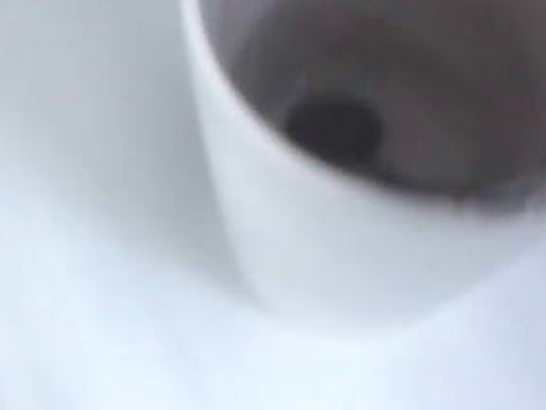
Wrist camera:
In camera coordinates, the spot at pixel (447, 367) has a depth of 23.9 centimeters.
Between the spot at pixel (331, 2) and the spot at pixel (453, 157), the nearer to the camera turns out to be the spot at pixel (331, 2).
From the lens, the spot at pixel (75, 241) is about 24.7 centimeters away.
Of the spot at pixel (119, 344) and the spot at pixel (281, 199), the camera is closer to the spot at pixel (281, 199).
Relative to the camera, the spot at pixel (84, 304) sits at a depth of 24.1 centimeters.
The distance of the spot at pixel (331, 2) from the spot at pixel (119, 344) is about 10.8 centimeters.
